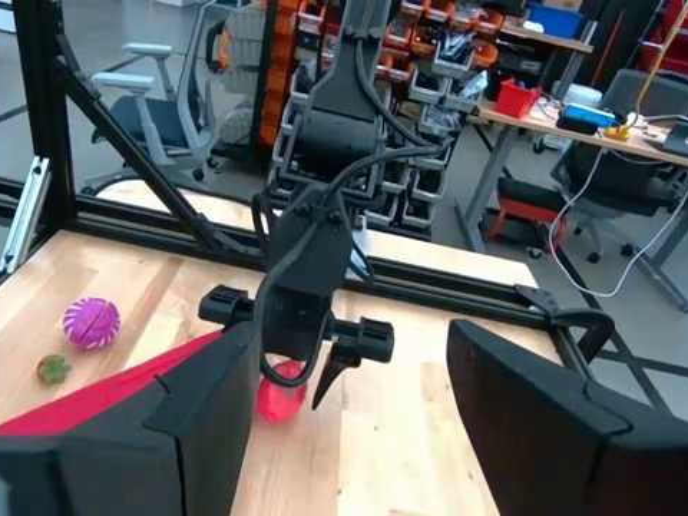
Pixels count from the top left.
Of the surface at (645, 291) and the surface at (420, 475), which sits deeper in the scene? The surface at (645, 291).
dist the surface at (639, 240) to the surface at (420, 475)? 318 cm.
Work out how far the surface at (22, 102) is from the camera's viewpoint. 294 cm.
